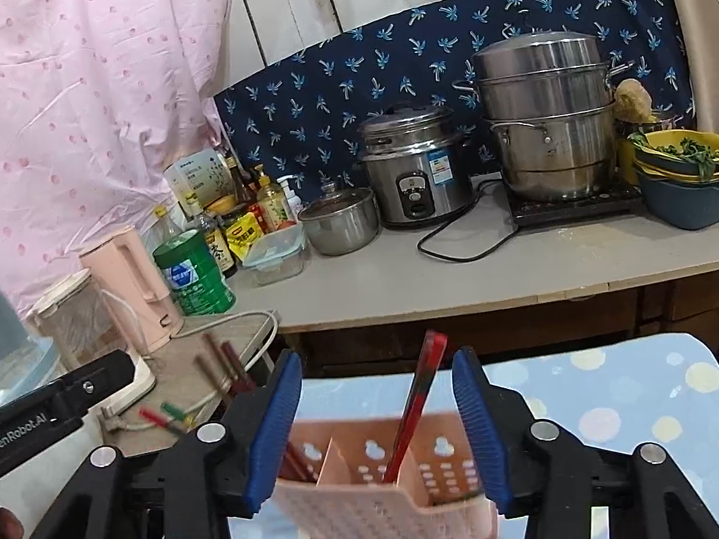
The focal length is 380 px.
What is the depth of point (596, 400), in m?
0.362
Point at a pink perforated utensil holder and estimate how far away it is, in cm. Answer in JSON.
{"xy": [348, 513], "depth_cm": 24.1}
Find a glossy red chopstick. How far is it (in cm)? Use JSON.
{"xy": [434, 346], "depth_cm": 21.6}
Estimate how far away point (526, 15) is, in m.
0.789
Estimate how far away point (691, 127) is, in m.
0.693
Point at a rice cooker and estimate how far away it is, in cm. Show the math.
Pixel: (413, 163)
Opposite edges: (366, 173), (463, 158)
Size in the image = √((463 − 366)² + (173 − 158)²) = 98 px
True size ≈ 22.5 cm
Distance from the camera = focal length × true size / size in the image = 380 × 22.5 / 98 = 87.2 cm
